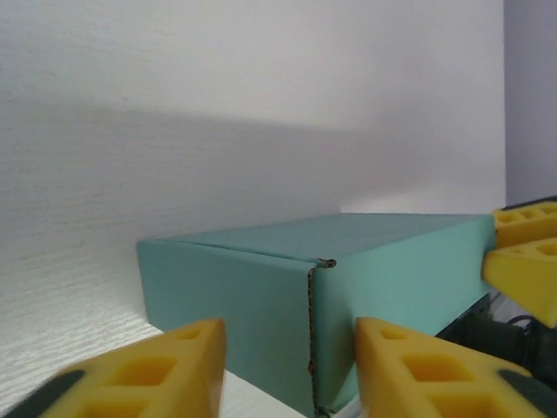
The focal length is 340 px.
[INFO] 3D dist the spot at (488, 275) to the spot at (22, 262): 19.7 centimeters
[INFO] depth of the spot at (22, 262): 12.2 centimeters
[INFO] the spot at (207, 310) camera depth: 11.7 centimeters
